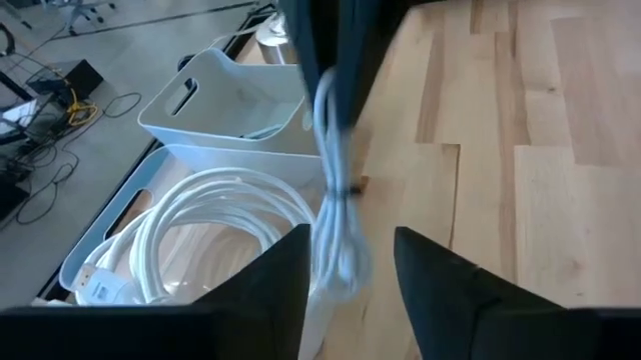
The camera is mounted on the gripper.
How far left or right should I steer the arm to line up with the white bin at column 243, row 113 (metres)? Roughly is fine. left: 0.12 m
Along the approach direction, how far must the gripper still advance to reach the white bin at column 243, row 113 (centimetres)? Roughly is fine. about 34 cm
